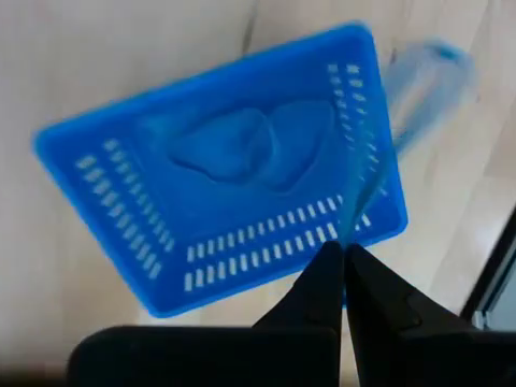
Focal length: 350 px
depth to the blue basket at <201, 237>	23.1 centimetres.
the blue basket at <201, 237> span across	15.3 centimetres.
